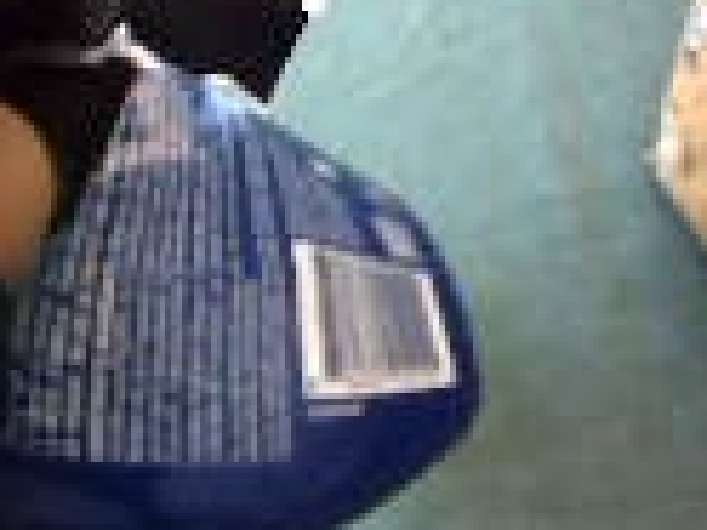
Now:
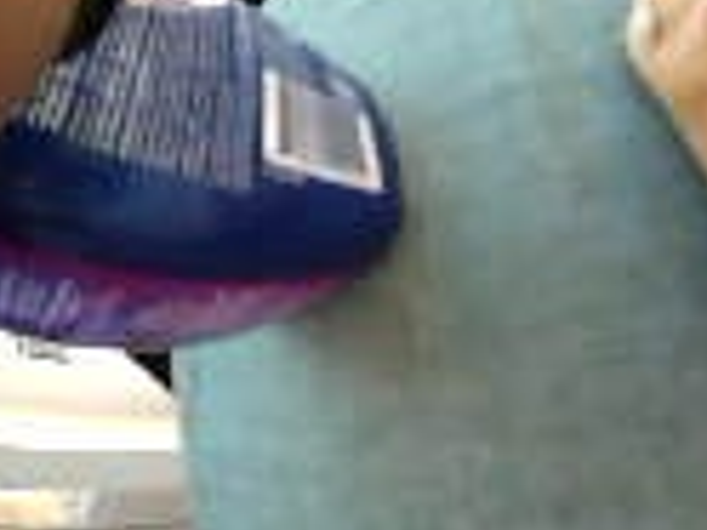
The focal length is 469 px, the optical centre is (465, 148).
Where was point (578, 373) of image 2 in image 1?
[623, 454]
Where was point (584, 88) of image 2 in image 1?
[618, 200]
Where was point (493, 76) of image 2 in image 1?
[528, 186]
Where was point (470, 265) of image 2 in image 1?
[519, 364]
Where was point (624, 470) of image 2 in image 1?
[665, 529]
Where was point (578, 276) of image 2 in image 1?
[619, 373]
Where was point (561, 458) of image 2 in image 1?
[611, 524]
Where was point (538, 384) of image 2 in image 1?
[588, 465]
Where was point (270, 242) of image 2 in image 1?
moved
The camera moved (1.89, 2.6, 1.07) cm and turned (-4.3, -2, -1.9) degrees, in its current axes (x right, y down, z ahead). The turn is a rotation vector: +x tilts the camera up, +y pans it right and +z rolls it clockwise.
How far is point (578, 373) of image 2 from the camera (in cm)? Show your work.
Same point in image 1: (623, 454)
Lens distortion: too large to triangulate
Depth by eye ≈ 10.7 cm
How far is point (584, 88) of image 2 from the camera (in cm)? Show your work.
Same point in image 1: (618, 200)
Lens distortion: small
With the camera's turn undone = (618, 200) rotated by (4.3, 2, 1.9) degrees = (634, 170)
Shift in y = 170 - 88 = 82 px
Pixels from centre = 170 - 148 = 22 px
Depth = (focal length · move down - pixels from centre · move ahead) / shift = (469 · 2.6 - 22 · 1.07) / 82 = (1219.4 - 23.54) / 82 = 1195.86 / 82 = 14.6 cm
